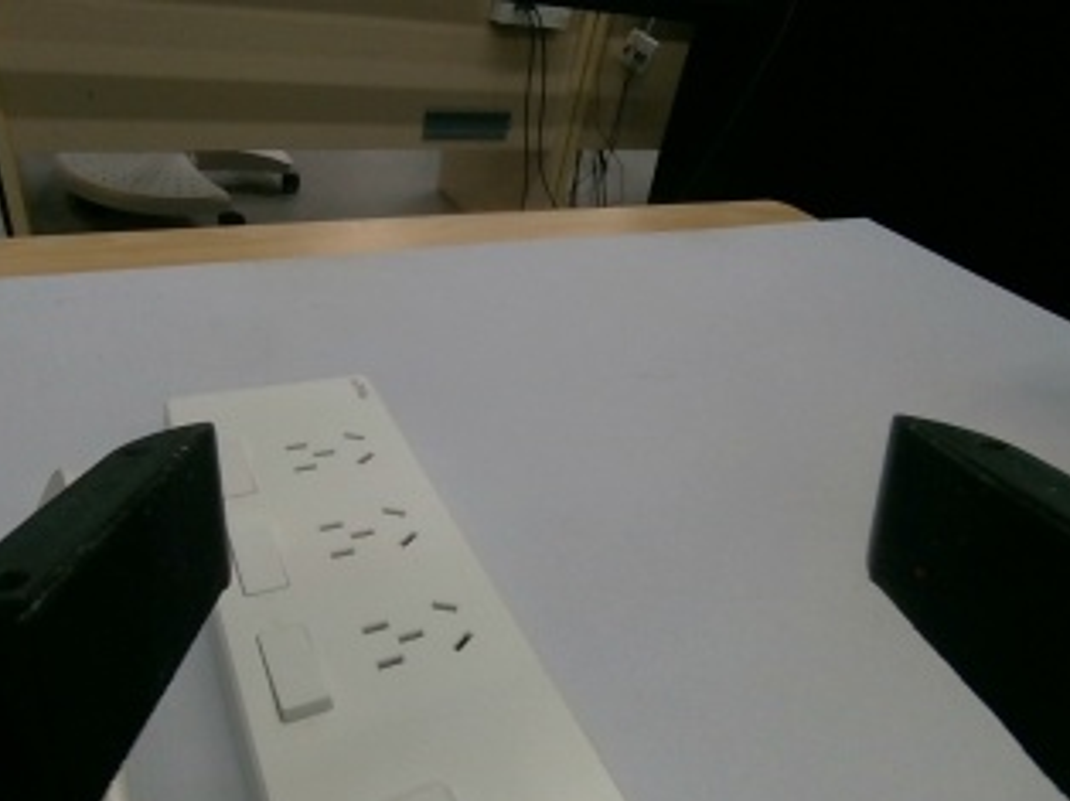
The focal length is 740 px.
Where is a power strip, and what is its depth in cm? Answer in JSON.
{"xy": [407, 720], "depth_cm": 20.0}
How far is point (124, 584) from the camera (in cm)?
7.4
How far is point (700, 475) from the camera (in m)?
0.349
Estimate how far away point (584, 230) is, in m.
0.638
